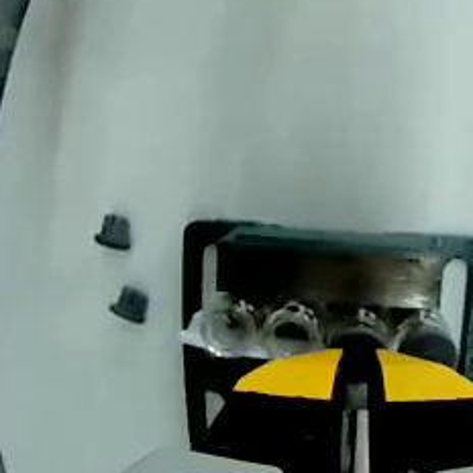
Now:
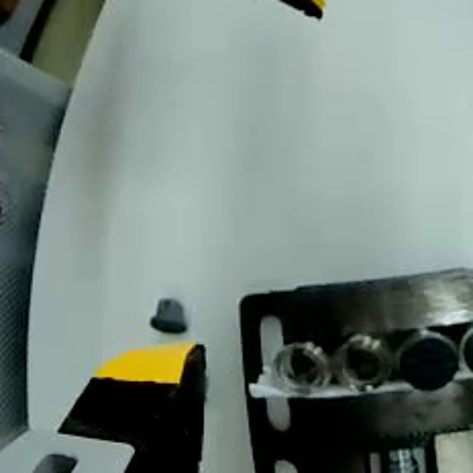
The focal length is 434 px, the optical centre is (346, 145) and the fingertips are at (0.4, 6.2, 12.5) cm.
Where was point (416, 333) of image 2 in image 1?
[353, 313]
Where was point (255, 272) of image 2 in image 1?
[206, 196]
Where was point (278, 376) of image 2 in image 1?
[209, 327]
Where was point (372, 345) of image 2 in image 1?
[304, 320]
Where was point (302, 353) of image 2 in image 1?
[232, 315]
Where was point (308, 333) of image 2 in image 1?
[245, 286]
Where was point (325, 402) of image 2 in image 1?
[250, 361]
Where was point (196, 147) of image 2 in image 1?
[160, 53]
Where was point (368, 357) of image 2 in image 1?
[298, 332]
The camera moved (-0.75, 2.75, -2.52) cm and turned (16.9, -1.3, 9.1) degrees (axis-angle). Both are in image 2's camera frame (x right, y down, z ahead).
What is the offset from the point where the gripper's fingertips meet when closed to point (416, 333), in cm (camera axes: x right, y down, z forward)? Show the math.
Same point in image 1: (353, 313)
Lens distortion: noticeable, but triangulation still works here
With the camera's turn undone = (353, 313) rotated by (-16.9, 1.3, -9.1) degrees = (408, 480)
Shift in y = 480 - 333 = 147 px
Pixels from centre = 480 - 145 = 335 px
Depth = (focal length * move down - pixels from centre * move ahead) / shift = (434 * 2.75 - 335 * (-2.52)) / 147 = (1193.5 - (-844.2)) / 147 = 2037.7 / 147 = 13.9 cm
Right of the camera ~ 2.4 cm
Down from the camera ~ 6.5 cm
Offset = (right, down, depth) - fingertips = (2.4, 6.5, 13.9) - (0.4, 6.2, 12.5) = (2.0, 0.3, 1.4) cm
Between the fingers? maybe
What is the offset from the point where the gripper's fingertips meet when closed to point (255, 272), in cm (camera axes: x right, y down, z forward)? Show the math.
Same point in image 1: (206, 196)
Lens distortion: small
With the camera's turn undone = (206, 196) rotated by (-16.9, 1.3, -9.1) degrees = (226, 357)
Shift in y = 357 - 272 = 85 px
Pixels from centre = 357 - 145 = 212 px
Depth = (focal length * move down - pixels from centre * move ahead) / shift = (434 * 2.75 - 212 * (-2.52)) / 85 = (1193.5 - (-534.24)) / 85 = 1727.74 / 85 = 20.3 cm
Right of the camera ~ -4.4 cm
Down from the camera ~ 6.2 cm
Offset = (right, down, depth) - fingertips = (-4.4, 6.2, 20.3) - (0.4, 6.2, 12.5) = (-4.8, 0.0, 7.8) cm
Between the fingers? no
